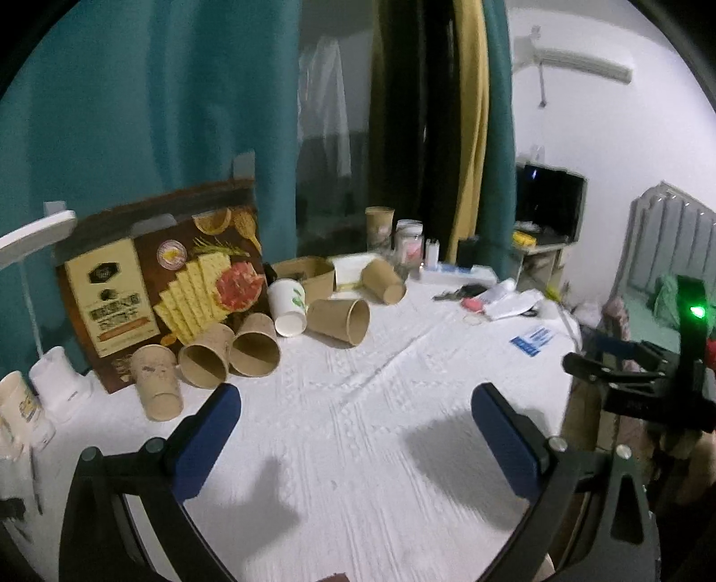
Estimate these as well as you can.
how far away is the cracker box near <166, 287> from the camera in this shot
=> 32.4 centimetres
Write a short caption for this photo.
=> Paper cups scattered on a white-covered table
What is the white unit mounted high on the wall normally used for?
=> Cooling the room's air
Need the camera-distance difference: the point at <291, 321> minus the point at <290, 466>.
=> 19.3 centimetres
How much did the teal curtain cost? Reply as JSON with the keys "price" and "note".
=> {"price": null, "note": "The photo doesn't show what the curtain cost."}
Estimate the camera's range to the brown cup near <339, 320>.
=> 40.5 centimetres
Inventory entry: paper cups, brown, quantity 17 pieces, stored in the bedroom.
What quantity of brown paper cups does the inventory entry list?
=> The entry lists 17 pieces.
